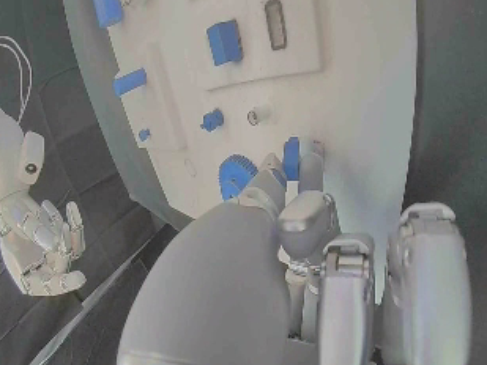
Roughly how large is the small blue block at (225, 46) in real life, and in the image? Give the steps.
True size: about 2.2 cm
Endpoints: (221, 23), (228, 62)
Size in the image = sqrt((228 - 221)^2 + (62 - 23)^2) = 40 px
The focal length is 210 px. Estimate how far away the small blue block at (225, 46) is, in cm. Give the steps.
Depth = focal length * true size / size in the image = 210 * 2.2 / 40 = 11.6 cm
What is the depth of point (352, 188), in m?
0.14
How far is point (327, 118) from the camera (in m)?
0.13
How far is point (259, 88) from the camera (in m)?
0.15
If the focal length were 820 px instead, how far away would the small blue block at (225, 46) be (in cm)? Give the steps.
Depth = focal length * true size / size in the image = 820 * 2.2 / 40 = 45.1 cm
